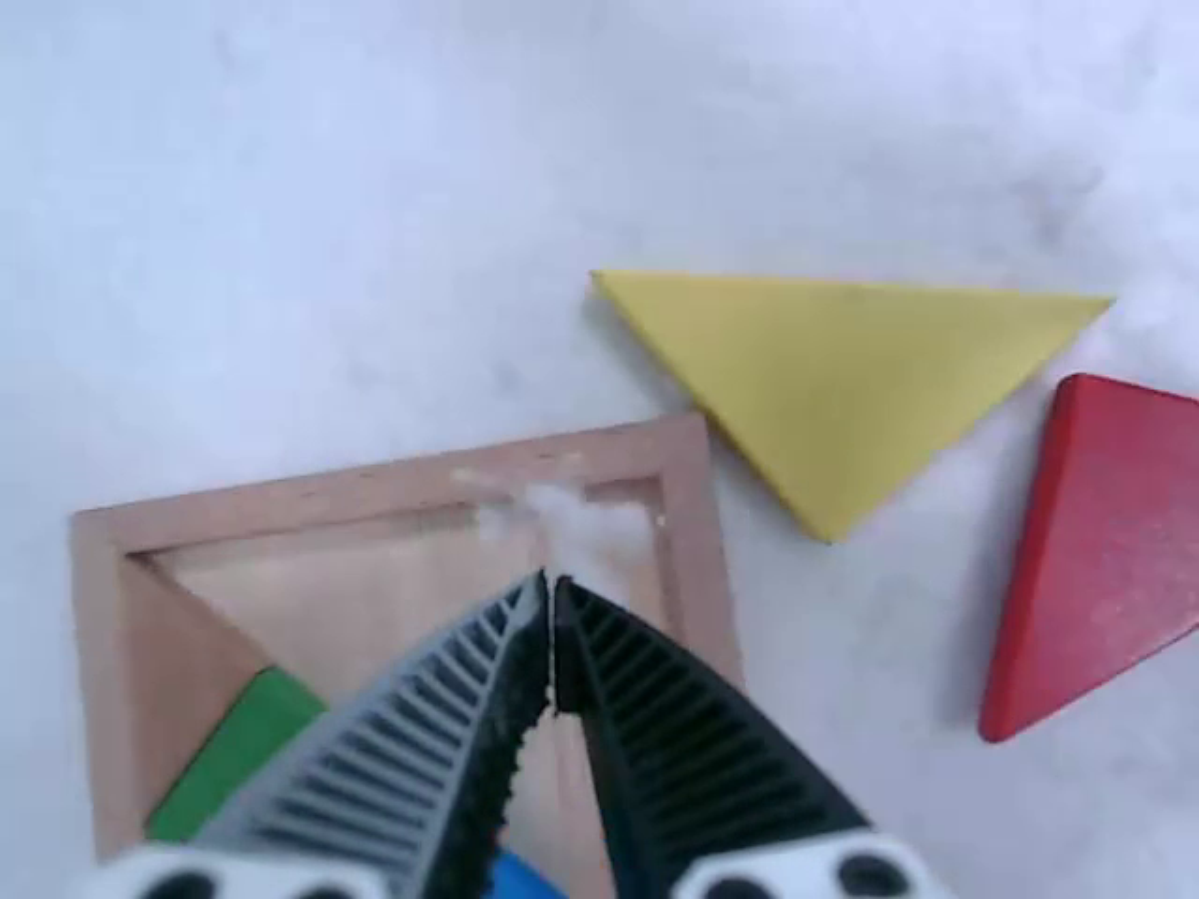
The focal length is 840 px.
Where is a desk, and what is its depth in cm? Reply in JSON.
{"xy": [280, 186], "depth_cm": 17.3}
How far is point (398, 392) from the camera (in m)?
0.167
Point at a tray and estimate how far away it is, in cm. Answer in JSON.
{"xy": [375, 491], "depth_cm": 16.5}
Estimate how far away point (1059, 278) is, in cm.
16.0
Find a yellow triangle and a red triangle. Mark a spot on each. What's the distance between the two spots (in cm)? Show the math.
Yellow triangle: pixel (851, 384), depth ≈ 15.6 cm
Red triangle: pixel (1104, 553), depth ≈ 14.9 cm
Gap across the image ≈ 5.2 cm
Depth gap = 15.6 − 14.9 = 0.7 cm
Distance = √(gap across the image² + depth gap²) = √(5.2² + 0.7²) = 5.2 cm
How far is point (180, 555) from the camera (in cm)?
16.6
